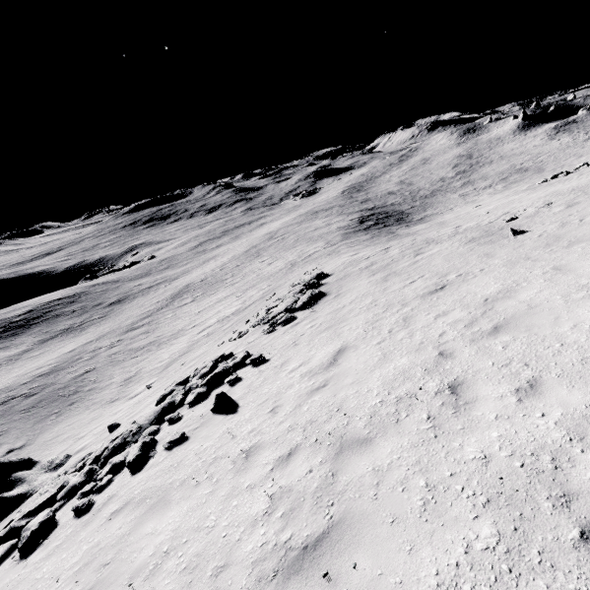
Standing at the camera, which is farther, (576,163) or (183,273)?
(183,273)

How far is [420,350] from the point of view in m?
7.37

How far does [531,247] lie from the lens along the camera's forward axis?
36.8 ft

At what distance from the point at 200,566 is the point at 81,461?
11581 mm

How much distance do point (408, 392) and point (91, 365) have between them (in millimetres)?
29918

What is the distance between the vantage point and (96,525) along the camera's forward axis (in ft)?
22.6

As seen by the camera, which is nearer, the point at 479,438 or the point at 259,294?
the point at 479,438

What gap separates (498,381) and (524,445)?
1.48 m

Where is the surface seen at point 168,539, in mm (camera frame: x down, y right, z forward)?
(4112, -2118, 5247)

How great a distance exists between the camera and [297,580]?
356 cm

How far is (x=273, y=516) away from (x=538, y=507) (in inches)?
132

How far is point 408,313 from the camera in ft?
32.5

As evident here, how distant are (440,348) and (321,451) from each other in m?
3.60

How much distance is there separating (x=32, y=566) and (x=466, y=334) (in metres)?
10.8

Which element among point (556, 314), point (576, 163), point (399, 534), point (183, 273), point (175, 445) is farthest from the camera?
point (183, 273)

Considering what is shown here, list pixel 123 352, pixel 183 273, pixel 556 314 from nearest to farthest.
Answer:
1. pixel 556 314
2. pixel 123 352
3. pixel 183 273

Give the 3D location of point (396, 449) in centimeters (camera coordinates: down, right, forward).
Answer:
(235, 154, 471)

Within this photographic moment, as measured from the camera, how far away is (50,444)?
18.3m

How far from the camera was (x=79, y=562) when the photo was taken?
584cm

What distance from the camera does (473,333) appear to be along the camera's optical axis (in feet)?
23.3

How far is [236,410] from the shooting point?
8.90 metres

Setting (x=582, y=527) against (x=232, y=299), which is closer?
(x=582, y=527)

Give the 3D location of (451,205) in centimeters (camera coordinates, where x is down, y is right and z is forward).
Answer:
(-1313, 2302, 4624)
